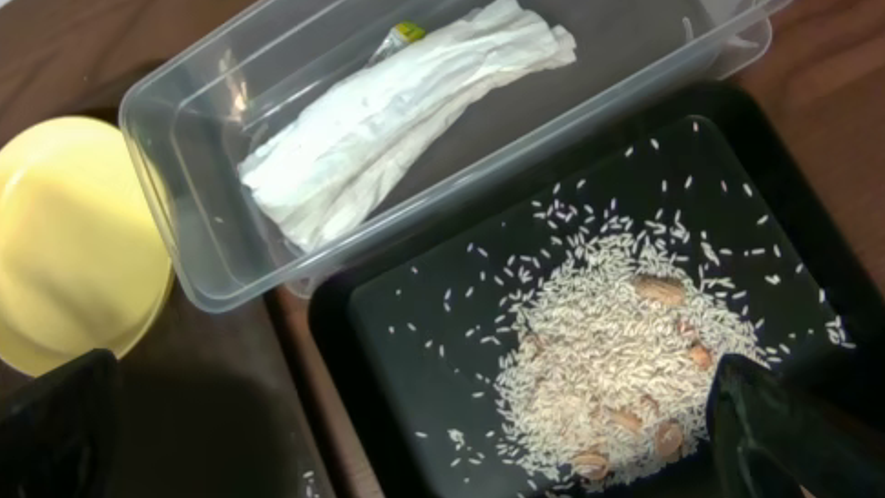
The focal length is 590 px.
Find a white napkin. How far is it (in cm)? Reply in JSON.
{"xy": [334, 161], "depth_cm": 34.8}
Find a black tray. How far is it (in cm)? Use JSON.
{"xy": [407, 385], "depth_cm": 36.5}
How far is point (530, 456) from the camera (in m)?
0.341
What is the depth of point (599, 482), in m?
0.329
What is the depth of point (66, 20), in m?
0.459
